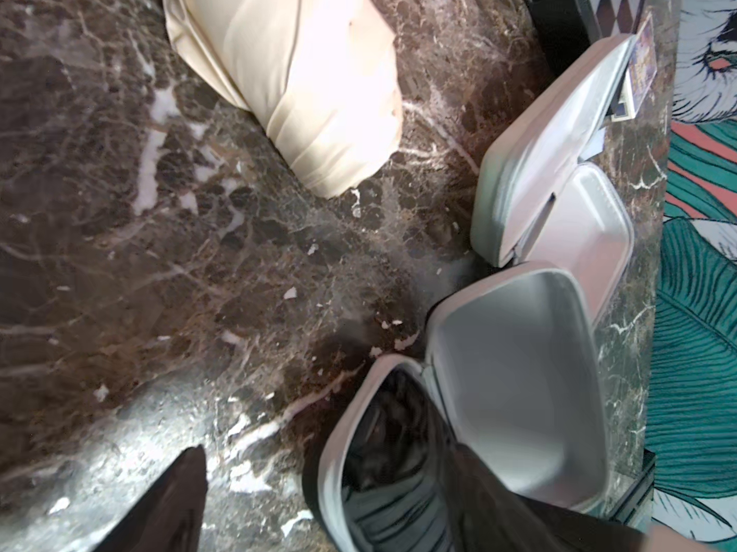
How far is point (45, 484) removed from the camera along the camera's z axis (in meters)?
0.09

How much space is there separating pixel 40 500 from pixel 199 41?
0.13 meters

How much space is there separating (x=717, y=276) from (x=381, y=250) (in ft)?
2.13

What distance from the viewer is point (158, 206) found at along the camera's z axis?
0.10 meters

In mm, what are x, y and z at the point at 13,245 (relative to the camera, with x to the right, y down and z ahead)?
(-90, -7, 77)

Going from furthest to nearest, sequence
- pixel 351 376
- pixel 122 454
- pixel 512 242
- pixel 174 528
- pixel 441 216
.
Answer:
1. pixel 512 242
2. pixel 441 216
3. pixel 351 376
4. pixel 122 454
5. pixel 174 528

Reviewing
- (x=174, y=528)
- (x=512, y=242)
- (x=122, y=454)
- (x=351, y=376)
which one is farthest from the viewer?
(x=512, y=242)

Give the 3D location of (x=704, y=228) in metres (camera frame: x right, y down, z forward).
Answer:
(0.496, -0.069, 0.598)

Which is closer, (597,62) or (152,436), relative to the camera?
(152,436)

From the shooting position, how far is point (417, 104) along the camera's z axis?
180mm

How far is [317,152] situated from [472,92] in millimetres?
144

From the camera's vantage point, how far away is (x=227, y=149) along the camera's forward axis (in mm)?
113

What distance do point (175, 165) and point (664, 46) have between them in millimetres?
643

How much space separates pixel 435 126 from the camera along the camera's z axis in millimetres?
191

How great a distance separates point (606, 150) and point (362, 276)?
1.140ft

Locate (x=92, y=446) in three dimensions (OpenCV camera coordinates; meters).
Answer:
(-0.081, 0.047, 0.094)

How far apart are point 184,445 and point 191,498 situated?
0.121 ft

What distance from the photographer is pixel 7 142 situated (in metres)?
0.07

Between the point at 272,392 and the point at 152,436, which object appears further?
the point at 272,392

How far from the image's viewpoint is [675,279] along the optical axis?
24.27 inches

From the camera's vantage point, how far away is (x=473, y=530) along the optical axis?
8.7 cm

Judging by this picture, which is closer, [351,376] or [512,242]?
[351,376]

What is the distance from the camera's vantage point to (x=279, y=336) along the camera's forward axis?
5.34 inches
